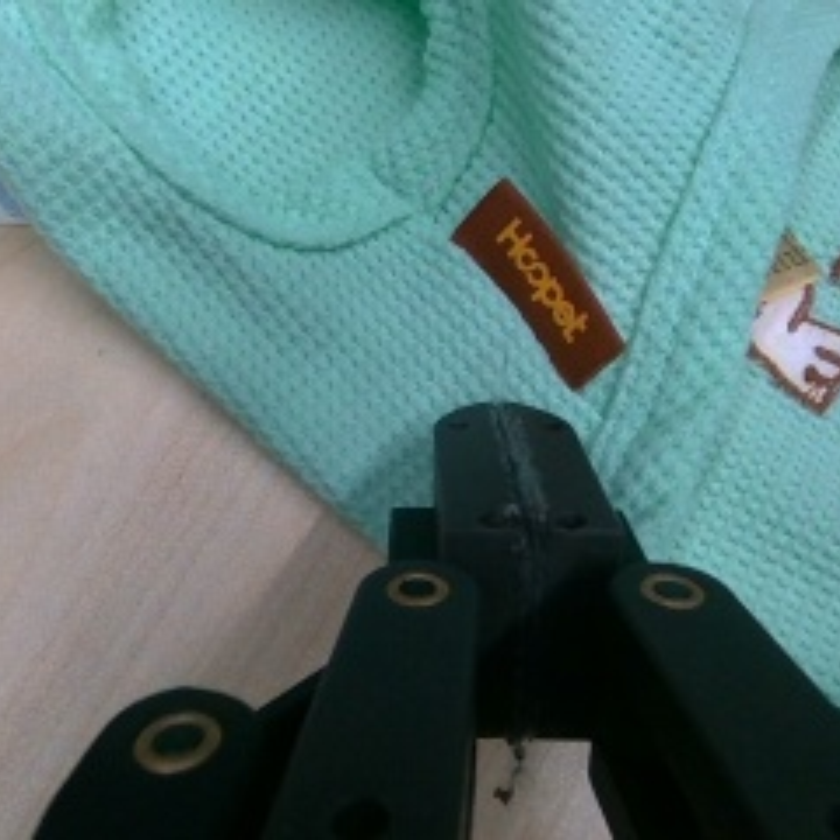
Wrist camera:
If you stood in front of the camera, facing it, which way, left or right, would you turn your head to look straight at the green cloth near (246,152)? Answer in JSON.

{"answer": "right"}

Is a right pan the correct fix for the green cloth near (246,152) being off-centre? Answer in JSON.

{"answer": "no"}

